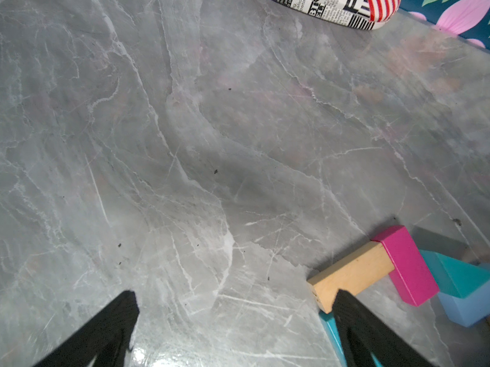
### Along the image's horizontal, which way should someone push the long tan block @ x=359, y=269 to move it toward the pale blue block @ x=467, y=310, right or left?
right

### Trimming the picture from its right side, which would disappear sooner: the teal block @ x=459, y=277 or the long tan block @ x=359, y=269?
the teal block

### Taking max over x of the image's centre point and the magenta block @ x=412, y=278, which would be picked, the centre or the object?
the object

